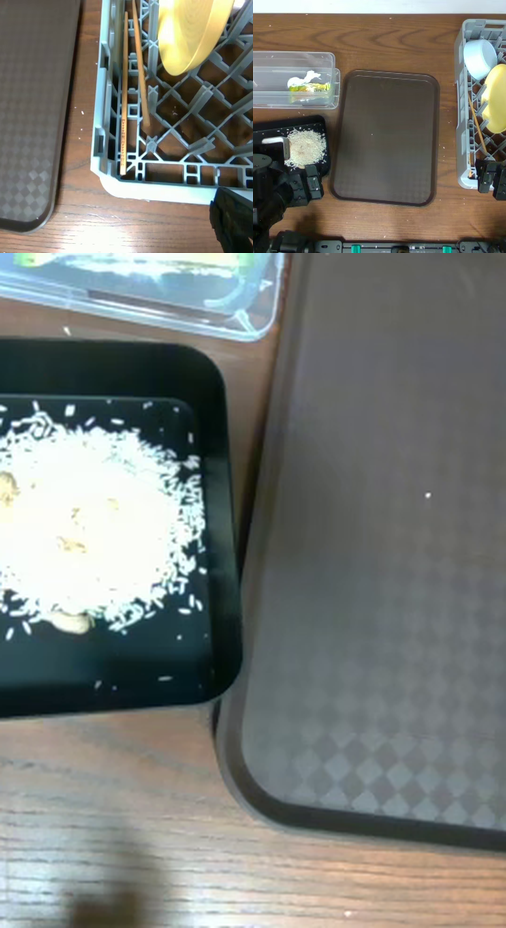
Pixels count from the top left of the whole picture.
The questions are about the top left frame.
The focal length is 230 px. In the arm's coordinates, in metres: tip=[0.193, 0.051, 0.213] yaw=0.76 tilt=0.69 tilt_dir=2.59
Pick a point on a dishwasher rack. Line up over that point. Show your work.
Dishwasher rack: at (196, 189)
Going straight down, the gripper lands at: (128, 190)
Gap right in the picture ≈ 0.079 m
Gap up in the picture ≈ 0.002 m
Picture right, in the arm's axes = (cos(yaw), sin(yaw)) = (cos(0.76), sin(0.76)) = (0.725, 0.689)
Picture up, in the arm's axes = (-sin(yaw), cos(yaw)) = (-0.689, 0.725)
Move = gap right * picture right + gap up * picture up = 0.079 * (0.725, 0.689) + 0.002 * (-0.689, 0.725) = (0.056, 0.056) m
Goal = tip + move = (0.193, 0.051) + (0.056, 0.056) = (0.249, 0.107) m
Distance to move = sqrt(0.056^2 + 0.056^2) = 0.079 m
Lined up to begin with (within 0.02 m)? 0.079 >= 0.02, so no
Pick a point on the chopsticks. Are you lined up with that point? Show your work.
Chopsticks: at (123, 105)
Going straight down, the gripper lands at: (128, 190)
Gap right in the picture ≈ -0.004 m
Gap up in the picture ≈ 0.112 m
Picture right, in the arm's axes = (cos(yaw), sin(yaw)) = (cos(0.76), sin(0.76)) = (0.725, 0.689)
Picture up, in the arm's axes = (-sin(yaw), cos(yaw)) = (-0.689, 0.725)
Move = gap right * picture right + gap up * picture up = -0.004 * (0.725, 0.689) + 0.112 * (-0.689, 0.725) = (-0.080, 0.078) m
Goal = tip + move = (0.193, 0.051) + (-0.080, 0.078) = (0.113, 0.129) m
Distance to move = sqrt((-0.080)^2 + 0.078^2) = 0.112 m
Lined up (within 0.02 m)? 0.112 >= 0.02, so no
